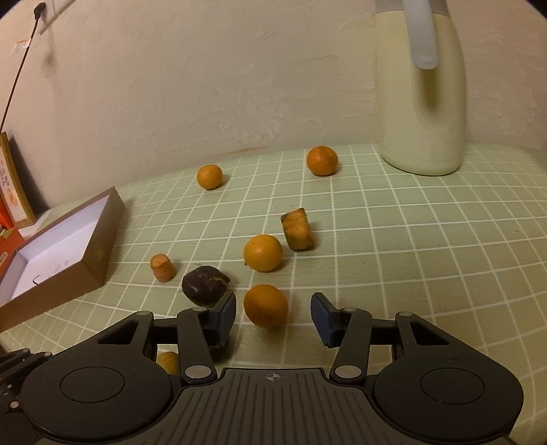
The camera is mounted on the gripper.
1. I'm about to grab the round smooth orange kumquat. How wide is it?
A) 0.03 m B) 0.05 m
A) 0.03 m
